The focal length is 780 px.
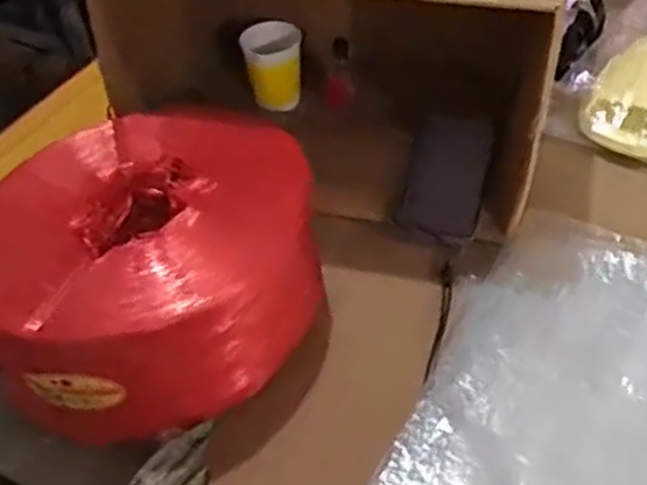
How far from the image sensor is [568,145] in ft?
2.672

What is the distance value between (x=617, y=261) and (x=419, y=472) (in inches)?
10.86

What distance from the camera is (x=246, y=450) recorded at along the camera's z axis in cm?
59.5

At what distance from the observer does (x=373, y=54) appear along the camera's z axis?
87.2 centimetres

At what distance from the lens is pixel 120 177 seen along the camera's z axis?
2.180ft

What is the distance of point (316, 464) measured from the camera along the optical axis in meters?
0.704

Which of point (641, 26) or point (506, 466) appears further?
point (641, 26)

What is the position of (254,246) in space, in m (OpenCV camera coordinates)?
(-0.051, 0.003, 0.577)

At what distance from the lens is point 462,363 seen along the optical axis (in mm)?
609

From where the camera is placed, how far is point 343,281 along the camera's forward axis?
71.9 centimetres

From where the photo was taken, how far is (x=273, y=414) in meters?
0.609

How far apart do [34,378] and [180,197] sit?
17.8cm

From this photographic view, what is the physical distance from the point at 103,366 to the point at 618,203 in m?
0.521

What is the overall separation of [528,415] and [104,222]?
37.3 cm

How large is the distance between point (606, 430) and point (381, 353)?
218mm

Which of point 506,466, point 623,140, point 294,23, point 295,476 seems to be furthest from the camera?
point 294,23

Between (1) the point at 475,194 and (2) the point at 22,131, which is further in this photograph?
(2) the point at 22,131

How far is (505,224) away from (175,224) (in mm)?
311

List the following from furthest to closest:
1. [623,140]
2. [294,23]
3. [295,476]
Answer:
[294,23]
[623,140]
[295,476]

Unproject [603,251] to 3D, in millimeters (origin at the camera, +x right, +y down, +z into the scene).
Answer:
(251, 8, 694)

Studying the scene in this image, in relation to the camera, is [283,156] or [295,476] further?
[295,476]

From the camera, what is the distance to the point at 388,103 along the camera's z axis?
35.09 inches

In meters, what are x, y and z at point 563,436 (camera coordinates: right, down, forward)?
(0.176, 0.143, 0.569)
